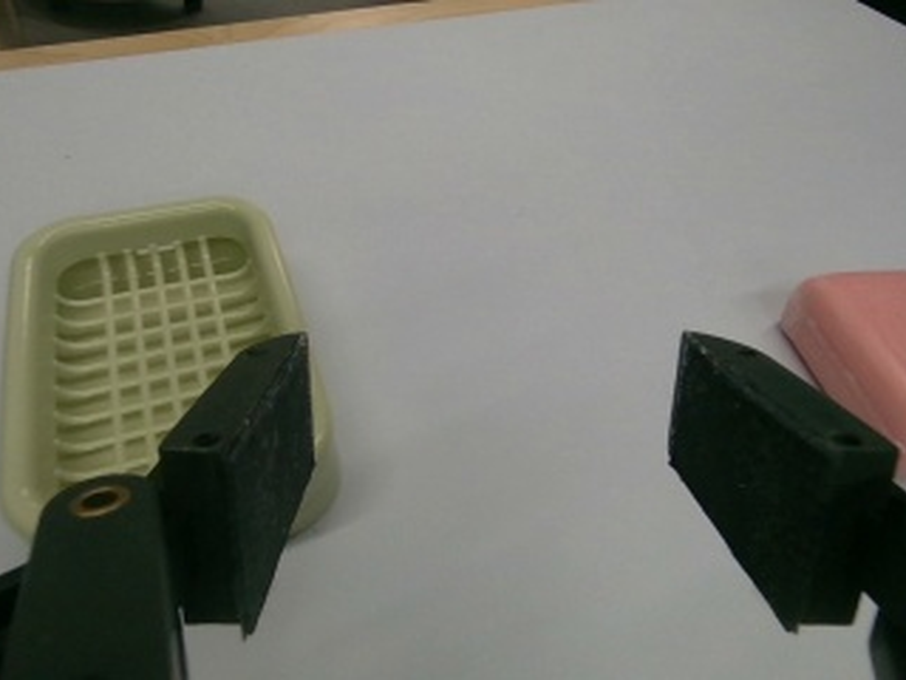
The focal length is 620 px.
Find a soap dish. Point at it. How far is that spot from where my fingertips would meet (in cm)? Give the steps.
Where the fingertips would meet: at (483, 375), depth ≈ 11.2 cm
Soap dish: at (151, 290), depth ≈ 21.7 cm
Ahead = object depth − fingertip depth = 21.7 − 11.2 = 10.5 cm
Right of the fingertips ≈ -10.7 cm
Down from the fingertips ≈ -2.4 cm
Total distance = √(ahead² + right² + down²) = √(10.5² + (-10.7)² + (-2.4)²) = 15.2 cm
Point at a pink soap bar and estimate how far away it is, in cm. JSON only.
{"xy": [896, 358], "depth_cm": 20.8}
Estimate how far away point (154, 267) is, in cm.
22.3
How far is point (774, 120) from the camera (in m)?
0.364
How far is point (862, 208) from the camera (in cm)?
31.2
